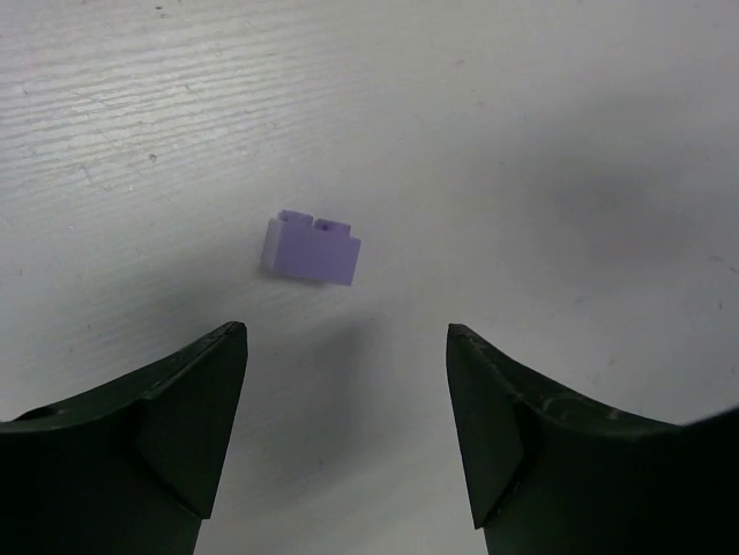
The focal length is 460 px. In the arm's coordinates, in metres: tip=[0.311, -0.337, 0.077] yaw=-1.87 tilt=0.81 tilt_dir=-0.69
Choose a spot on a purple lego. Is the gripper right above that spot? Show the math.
Purple lego: pixel (319, 251)
Spot straight below the gripper: (299, 299)
Gap right in the image ≈ 0.001 m
Gap up in the image ≈ 0.024 m
Image right, in the arm's axes = (cos(yaw), sin(yaw)) = (cos(-1.87), sin(-1.87)) = (-0.295, -0.956)
Image up, in the arm's axes = (-sin(yaw), cos(yaw)) = (0.956, -0.295)
Move = gap right · image right + gap up · image up = 0.001 · (-0.295, -0.956) + 0.024 · (0.956, -0.295) = (0.023, -0.008) m
Target = tip + move = (0.311, -0.337) + (0.023, -0.008) = (0.334, -0.345) m
Length of the move = √(0.023² + (-0.008)²) = 0.024 m
Lined up (within 0.02 m)? 0.024 ≥ 0.02, so no
